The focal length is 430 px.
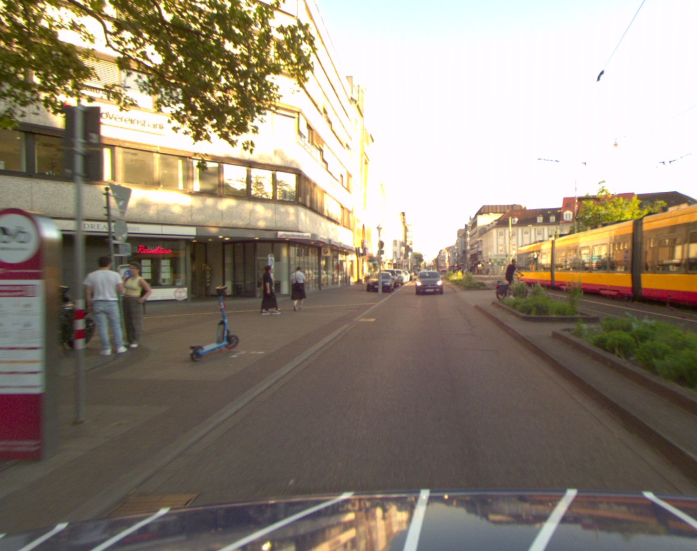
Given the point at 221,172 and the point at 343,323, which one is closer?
the point at 343,323

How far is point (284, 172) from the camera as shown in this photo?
23.5 m

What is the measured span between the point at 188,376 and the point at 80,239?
14507 mm

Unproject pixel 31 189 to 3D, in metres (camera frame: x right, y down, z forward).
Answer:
(-11.15, -3.11, 18.06)

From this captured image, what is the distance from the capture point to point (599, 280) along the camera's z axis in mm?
18212

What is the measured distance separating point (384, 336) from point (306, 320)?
14.6ft

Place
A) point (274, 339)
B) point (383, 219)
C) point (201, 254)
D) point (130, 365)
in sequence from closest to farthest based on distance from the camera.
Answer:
1. point (130, 365)
2. point (274, 339)
3. point (201, 254)
4. point (383, 219)

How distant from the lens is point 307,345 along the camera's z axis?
33.1 ft

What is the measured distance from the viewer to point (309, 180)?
83.0 ft

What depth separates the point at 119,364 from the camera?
28.4 ft

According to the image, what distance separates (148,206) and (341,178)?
17.0 m

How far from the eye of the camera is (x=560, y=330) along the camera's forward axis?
31.0 feet

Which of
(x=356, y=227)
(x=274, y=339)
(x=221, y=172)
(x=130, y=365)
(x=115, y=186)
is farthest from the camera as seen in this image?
(x=356, y=227)

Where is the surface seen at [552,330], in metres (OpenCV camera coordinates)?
(4.80, 1.29, 9.50)

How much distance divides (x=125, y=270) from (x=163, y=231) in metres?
11.1

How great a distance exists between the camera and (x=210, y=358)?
8104 mm

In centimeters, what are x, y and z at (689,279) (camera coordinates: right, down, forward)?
(1025, 12, 1143)

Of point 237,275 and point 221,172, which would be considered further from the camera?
point 237,275

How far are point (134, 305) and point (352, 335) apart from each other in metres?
4.75

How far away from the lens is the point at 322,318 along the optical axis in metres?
15.4

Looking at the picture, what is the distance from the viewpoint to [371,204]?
53.3 metres

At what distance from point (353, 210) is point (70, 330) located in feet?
116

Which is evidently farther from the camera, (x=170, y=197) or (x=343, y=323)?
(x=170, y=197)
